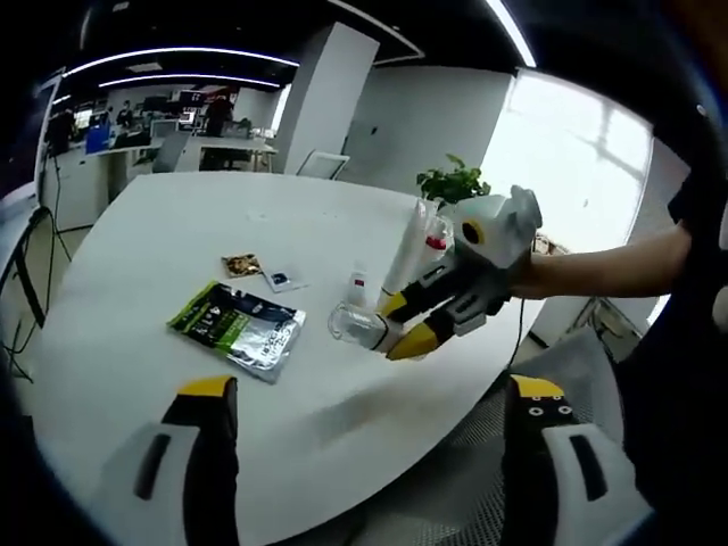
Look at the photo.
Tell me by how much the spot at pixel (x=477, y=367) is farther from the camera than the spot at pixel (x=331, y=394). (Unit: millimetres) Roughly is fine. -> 98 millimetres
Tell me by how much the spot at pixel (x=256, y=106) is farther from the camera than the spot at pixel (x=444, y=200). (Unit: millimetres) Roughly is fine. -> 3014 millimetres
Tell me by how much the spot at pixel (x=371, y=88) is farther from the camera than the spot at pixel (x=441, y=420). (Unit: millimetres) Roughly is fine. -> 2897 millimetres
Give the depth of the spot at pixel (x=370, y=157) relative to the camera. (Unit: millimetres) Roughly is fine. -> 3370 millimetres
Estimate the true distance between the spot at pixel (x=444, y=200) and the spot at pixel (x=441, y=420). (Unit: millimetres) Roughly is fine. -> 967 millimetres
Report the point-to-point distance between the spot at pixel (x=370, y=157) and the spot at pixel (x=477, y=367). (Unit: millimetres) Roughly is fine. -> 3586 millimetres
